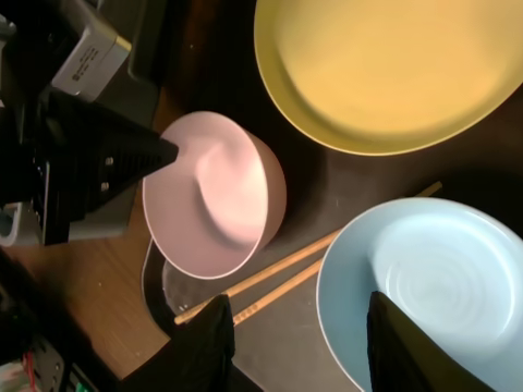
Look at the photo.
the yellow plate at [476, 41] up/down offset (gripper frame) (centimeters):
up by 6.7
the yellow plate left/right of gripper:
right
approach-axis distance from the gripper tips to the yellow plate (centimeters):
15.1
